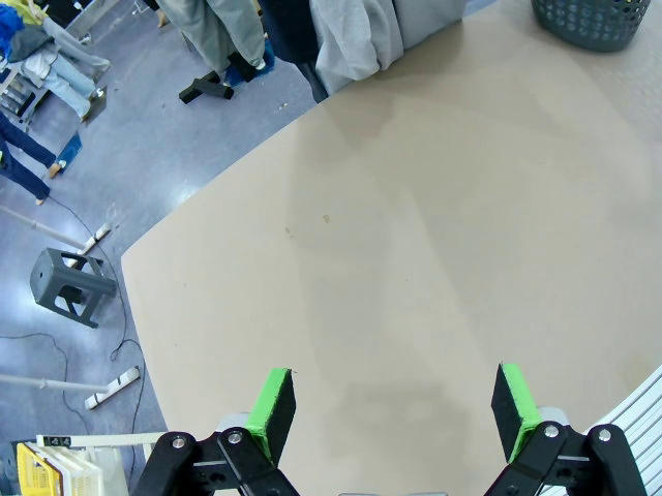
range the table at pixel column 415, row 239 to pixel column 573, row 377: 24.9 centimetres.
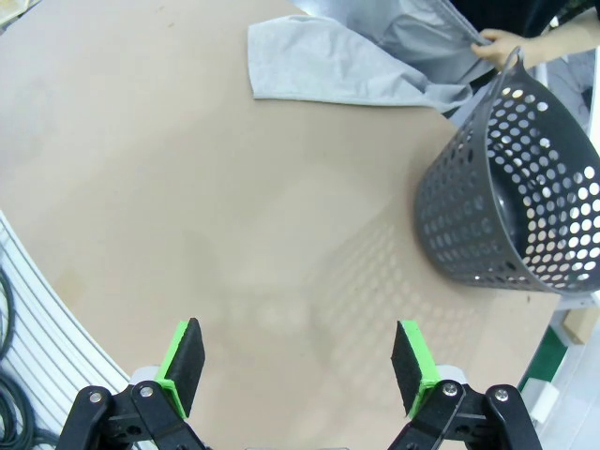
range the grey pants at pixel column 328, row 61 to pixel column 401, row 229: 28.1 centimetres.
